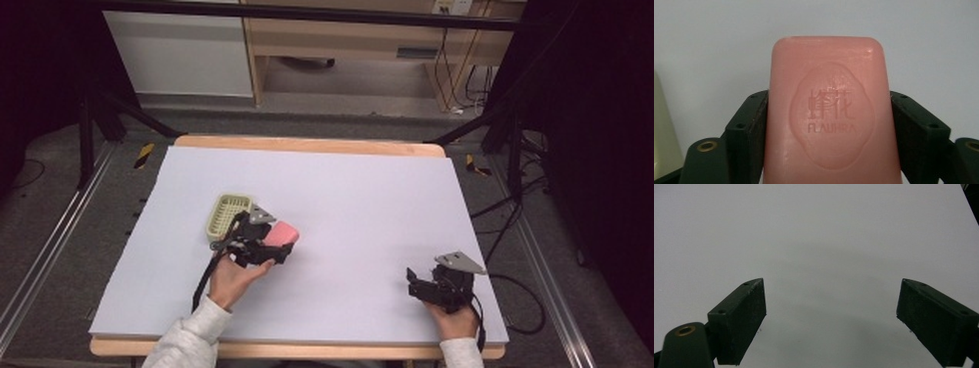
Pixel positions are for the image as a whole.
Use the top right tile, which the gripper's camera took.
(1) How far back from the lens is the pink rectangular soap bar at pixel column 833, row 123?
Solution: 3.1 inches
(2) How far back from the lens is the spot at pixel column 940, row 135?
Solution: 2.7 inches
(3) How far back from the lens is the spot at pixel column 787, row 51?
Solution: 3.5 inches
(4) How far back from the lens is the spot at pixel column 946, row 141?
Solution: 2.7 inches
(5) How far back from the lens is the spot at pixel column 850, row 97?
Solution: 3.3 inches
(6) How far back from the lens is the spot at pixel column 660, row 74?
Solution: 7.0 inches
